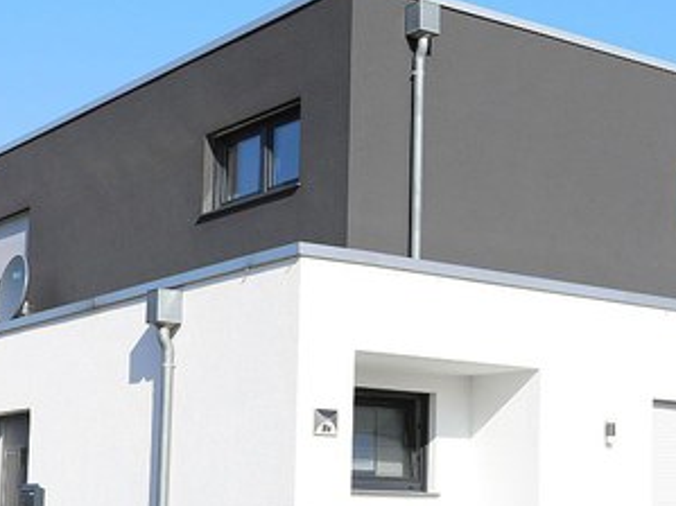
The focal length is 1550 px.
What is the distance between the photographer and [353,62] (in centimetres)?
1351

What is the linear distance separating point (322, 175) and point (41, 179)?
6.16 m

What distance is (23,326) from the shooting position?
51.2ft

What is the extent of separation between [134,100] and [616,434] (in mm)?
6818

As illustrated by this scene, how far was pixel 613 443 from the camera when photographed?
1296cm

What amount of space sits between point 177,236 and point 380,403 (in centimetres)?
367

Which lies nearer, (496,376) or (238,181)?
(496,376)

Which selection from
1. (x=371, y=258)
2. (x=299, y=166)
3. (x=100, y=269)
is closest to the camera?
(x=371, y=258)

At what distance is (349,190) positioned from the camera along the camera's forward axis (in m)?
13.2

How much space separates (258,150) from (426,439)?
3.56 meters

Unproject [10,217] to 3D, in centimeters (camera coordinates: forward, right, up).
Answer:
(1978, -408, 43)

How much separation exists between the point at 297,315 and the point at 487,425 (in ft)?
7.90

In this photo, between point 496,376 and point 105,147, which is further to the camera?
point 105,147

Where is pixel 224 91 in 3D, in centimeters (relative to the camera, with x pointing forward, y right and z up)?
(1539, -110, 158)

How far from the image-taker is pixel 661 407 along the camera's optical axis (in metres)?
13.6

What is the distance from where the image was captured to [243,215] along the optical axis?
48.7 feet

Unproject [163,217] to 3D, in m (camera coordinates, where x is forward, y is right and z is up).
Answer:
(16.10, -1.78, 0.36)

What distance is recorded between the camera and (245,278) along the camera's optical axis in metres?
12.3

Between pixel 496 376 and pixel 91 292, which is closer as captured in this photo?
pixel 496 376

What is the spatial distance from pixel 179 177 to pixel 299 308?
4.71 meters

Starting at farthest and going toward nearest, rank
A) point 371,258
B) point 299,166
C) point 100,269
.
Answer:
point 100,269, point 299,166, point 371,258

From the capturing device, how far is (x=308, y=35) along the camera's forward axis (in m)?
14.2

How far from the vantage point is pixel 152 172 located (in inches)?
647
